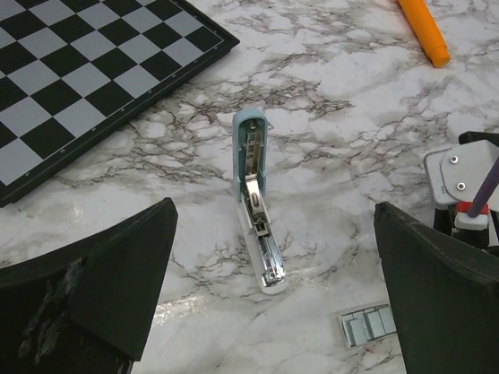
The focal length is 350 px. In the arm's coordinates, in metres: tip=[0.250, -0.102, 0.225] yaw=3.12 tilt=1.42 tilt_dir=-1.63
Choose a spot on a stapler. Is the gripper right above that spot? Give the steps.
Stapler: pixel (249, 121)
Going straight down, the gripper lands at: (234, 299)
Error right in the picture ~ -0.006 m, after correcting for the viewing angle (in raw pixels, the point is right of the landing spot)
Error up in the picture ~ 0.126 m
Picture right, in the arm's axes = (cos(yaw), sin(yaw)) = (cos(3.12), sin(3.12)) = (-1.000, 0.022)
Picture up, in the arm's axes = (-sin(yaw), cos(yaw)) = (-0.022, -1.000)
Move = error right * picture right + error up * picture up = -0.006 * (-1.000, 0.022) + 0.126 * (-0.022, -1.000) = (0.003, -0.126) m
Goal = tip + move = (0.250, -0.102) + (0.003, -0.126) = (0.253, -0.228) m
Length of the move = sqrt(0.003**2 + (-0.126)**2) = 0.126 m
Lined up (within 0.02 m)? 0.126 >= 0.02, so no
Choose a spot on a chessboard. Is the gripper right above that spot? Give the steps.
Chessboard: pixel (100, 40)
Going straight down, the gripper lands at: (234, 299)
Error right in the picture ~ -0.181 m
Error up in the picture ~ 0.277 m
Picture right, in the arm's axes = (cos(yaw), sin(yaw)) = (cos(3.12), sin(3.12)) = (-1.000, 0.022)
Picture up, in the arm's axes = (-sin(yaw), cos(yaw)) = (-0.022, -1.000)
Move = error right * picture right + error up * picture up = -0.181 * (-1.000, 0.022) + 0.277 * (-0.022, -1.000) = (0.175, -0.281) m
Goal = tip + move = (0.250, -0.102) + (0.175, -0.281) = (0.425, -0.383) m
Length of the move = sqrt(0.175**2 + (-0.281)**2) = 0.331 m
Lined up (within 0.02 m)? 0.331 >= 0.02, so no
